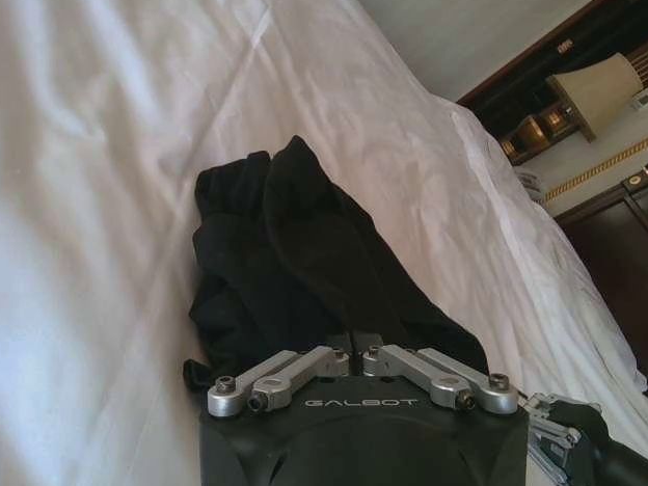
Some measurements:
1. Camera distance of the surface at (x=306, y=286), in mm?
263
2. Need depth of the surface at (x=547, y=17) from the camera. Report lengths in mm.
3130
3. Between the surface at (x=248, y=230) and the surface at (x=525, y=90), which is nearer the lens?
surface at (x=248, y=230)
